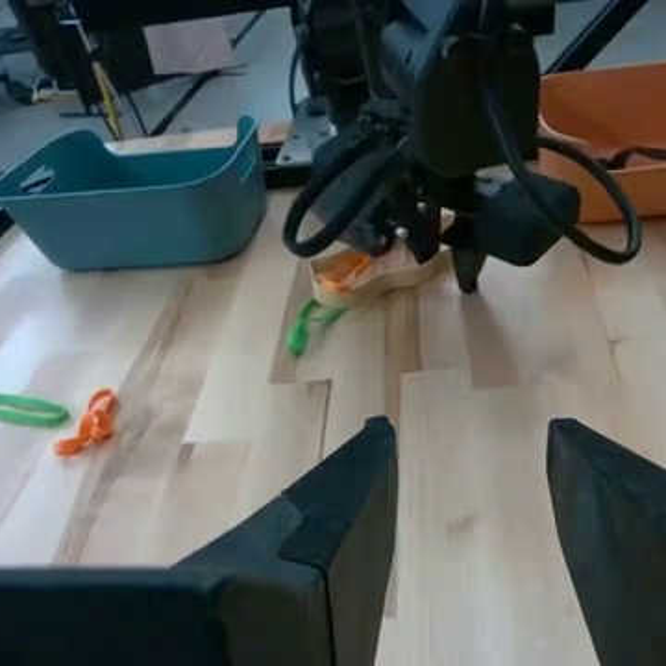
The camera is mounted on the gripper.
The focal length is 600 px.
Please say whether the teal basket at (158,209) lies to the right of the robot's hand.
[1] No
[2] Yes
1
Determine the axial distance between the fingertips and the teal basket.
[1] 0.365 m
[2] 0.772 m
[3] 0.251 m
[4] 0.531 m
1
